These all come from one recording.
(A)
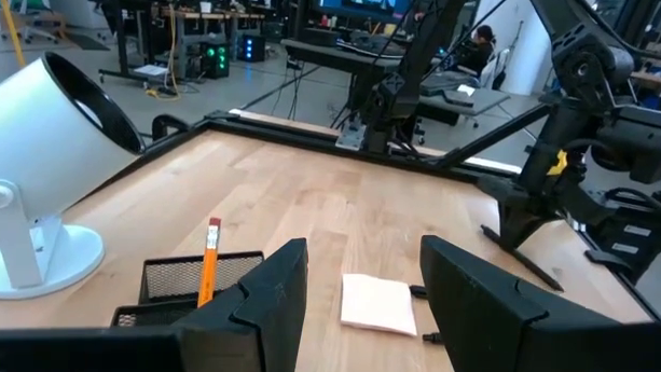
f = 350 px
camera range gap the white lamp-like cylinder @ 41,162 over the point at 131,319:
7.1 cm
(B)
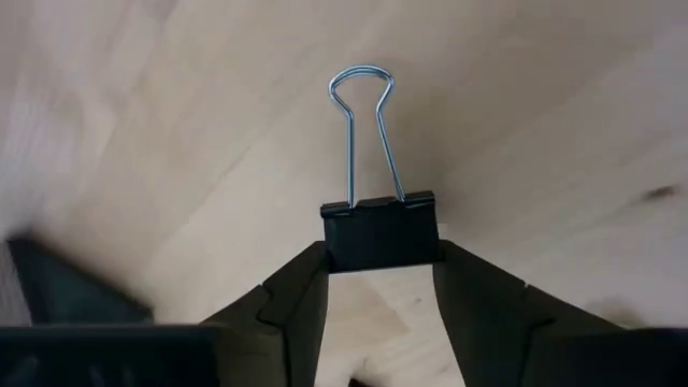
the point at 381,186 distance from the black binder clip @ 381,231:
1.8 cm
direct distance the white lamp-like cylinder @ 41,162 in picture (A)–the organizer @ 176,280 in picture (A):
14.0 cm
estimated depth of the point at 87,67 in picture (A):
404.1 cm
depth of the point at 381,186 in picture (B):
11.2 cm
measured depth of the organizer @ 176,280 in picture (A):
30.9 cm
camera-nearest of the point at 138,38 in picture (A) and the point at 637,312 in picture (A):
the point at 637,312 in picture (A)
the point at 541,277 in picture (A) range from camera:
45.6 cm
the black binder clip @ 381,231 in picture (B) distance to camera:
10.0 cm
